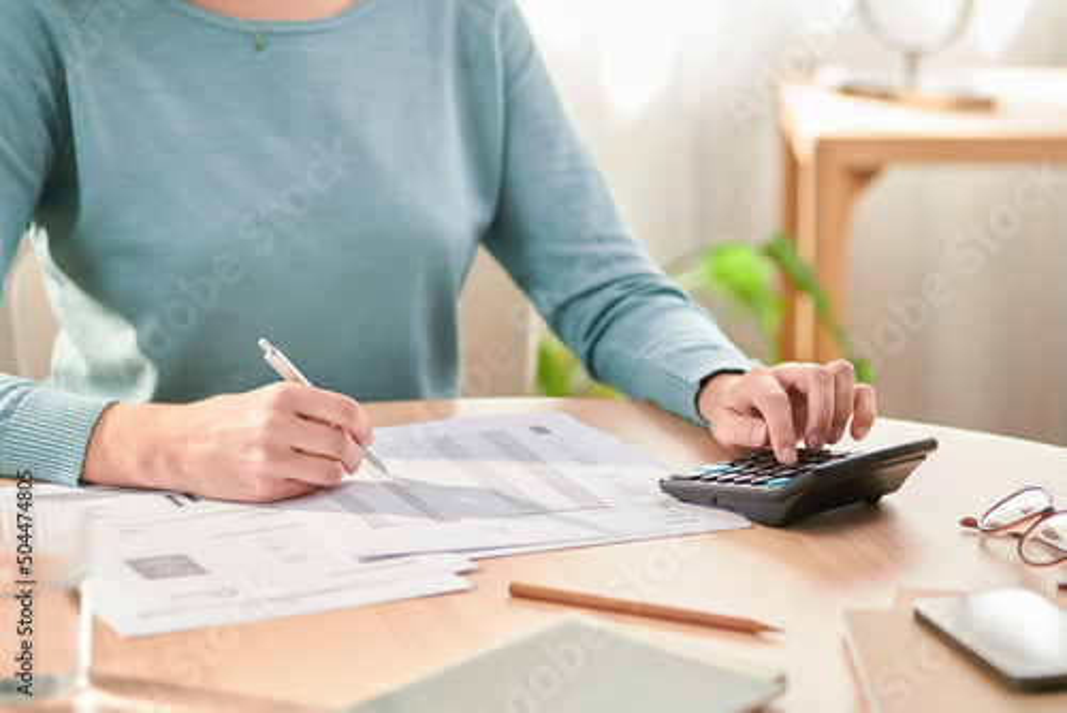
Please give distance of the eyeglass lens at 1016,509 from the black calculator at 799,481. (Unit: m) Looks like 0.129 m.
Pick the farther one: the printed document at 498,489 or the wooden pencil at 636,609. My answer is the printed document.
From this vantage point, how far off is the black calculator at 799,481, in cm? Looks like 124.0 cm.
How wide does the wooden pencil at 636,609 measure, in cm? About 0.7 cm, judging by the image.
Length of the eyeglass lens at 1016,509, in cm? Probably 4.5 cm.
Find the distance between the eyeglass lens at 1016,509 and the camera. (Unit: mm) Estimated at 1243 mm.
